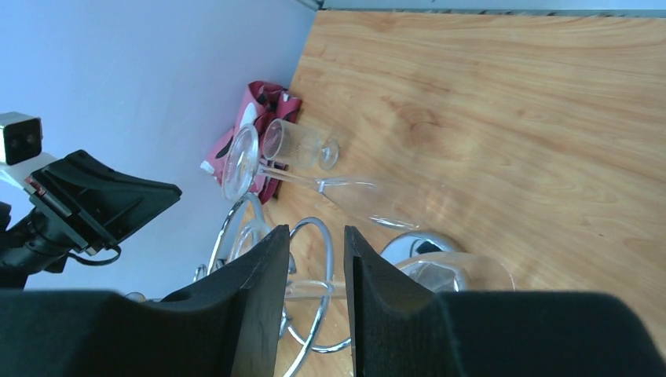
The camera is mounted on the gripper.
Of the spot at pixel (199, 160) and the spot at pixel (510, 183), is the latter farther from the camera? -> no
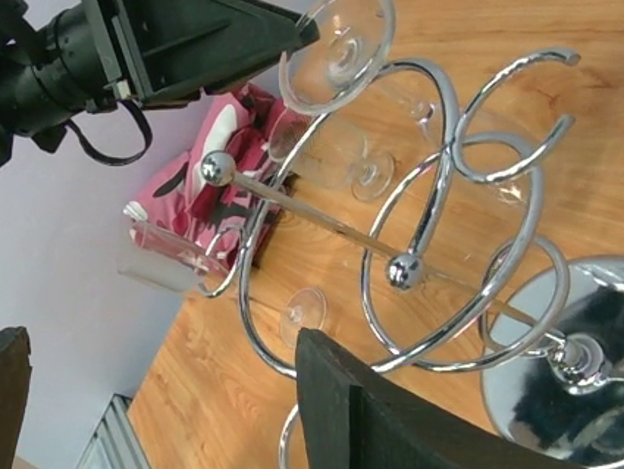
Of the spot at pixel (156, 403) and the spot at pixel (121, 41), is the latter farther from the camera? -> no
